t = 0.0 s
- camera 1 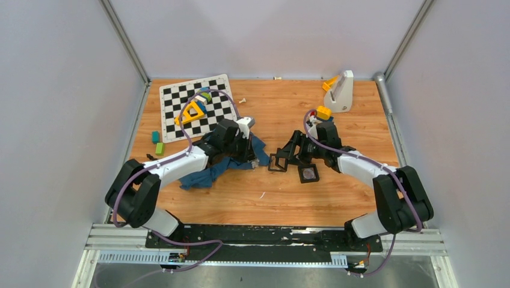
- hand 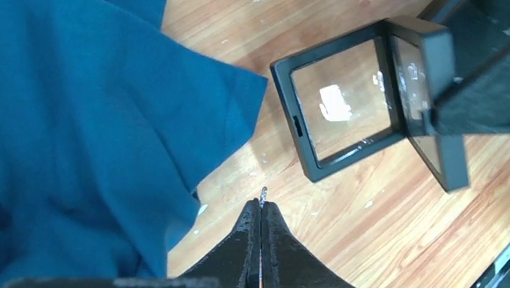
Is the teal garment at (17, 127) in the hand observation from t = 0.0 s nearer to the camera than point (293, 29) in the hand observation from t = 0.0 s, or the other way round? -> teal garment at (17, 127) in the hand observation from t = 0.0 s
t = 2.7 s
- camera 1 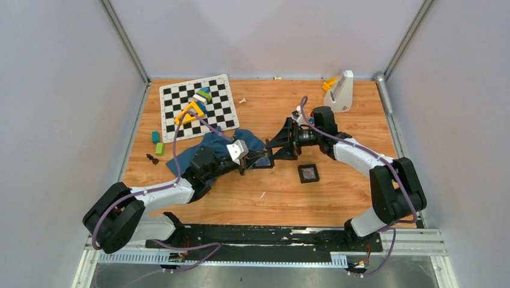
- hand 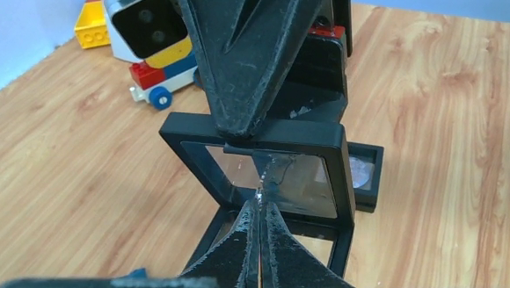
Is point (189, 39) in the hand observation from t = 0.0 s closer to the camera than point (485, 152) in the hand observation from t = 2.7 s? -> Yes
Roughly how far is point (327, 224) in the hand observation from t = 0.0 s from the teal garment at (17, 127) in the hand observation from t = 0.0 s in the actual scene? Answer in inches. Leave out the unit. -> 7.5
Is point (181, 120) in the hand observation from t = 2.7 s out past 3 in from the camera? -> Yes
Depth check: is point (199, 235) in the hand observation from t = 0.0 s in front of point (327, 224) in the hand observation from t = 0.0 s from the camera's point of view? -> Yes
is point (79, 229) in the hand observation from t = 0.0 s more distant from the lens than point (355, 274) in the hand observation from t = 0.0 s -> No
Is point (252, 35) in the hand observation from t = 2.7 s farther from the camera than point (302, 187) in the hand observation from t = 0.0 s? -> No
